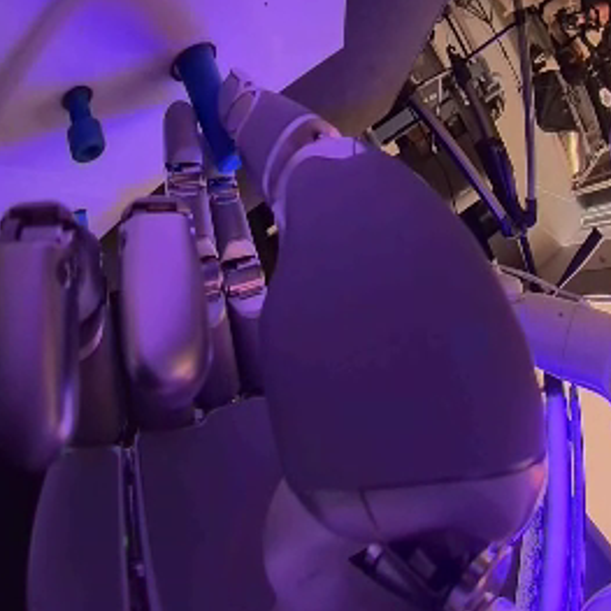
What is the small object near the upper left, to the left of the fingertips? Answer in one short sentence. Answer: It is a short blue peg.
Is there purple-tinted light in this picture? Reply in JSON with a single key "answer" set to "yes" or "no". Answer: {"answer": "yes"}
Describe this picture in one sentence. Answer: A robotic hand is seen close up, its fingers reaching toward a pale surface.
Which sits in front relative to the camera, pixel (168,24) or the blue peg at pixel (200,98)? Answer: Pixel (168,24)
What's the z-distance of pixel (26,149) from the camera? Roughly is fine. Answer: Around 89 mm
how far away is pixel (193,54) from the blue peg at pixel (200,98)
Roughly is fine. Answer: Around 16 mm
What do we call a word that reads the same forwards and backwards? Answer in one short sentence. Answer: It is called a palindrome.
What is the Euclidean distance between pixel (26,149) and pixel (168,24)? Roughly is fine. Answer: Around 74 mm
